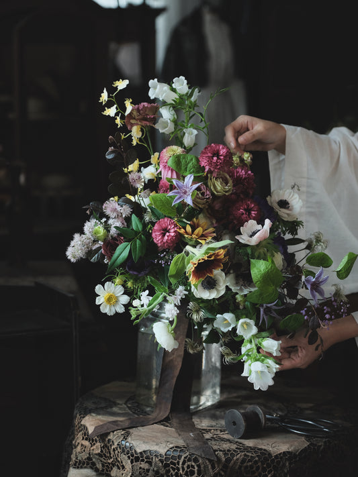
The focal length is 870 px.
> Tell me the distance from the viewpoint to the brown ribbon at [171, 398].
It's about 149.2 cm away.
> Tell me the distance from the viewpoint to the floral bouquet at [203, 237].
It's about 134.2 cm away.
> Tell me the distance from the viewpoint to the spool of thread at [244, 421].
It's about 143.1 cm away.
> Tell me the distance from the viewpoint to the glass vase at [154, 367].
It's about 154.3 cm away.
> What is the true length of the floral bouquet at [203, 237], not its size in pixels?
That's around 52.6 cm.
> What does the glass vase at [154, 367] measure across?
Around 15.6 cm, I'd say.
